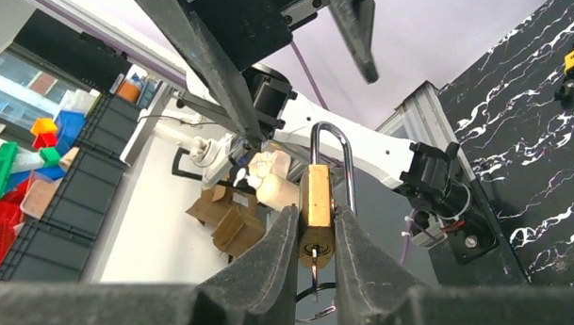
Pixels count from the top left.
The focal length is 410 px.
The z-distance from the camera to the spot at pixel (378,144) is 56.6 cm.
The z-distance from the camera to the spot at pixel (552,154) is 55.0 cm.
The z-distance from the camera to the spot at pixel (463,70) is 81.1 cm.
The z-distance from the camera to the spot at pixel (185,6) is 20.1 cm.
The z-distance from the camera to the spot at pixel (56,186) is 237.7 cm.
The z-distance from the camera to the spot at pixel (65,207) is 233.5 cm.
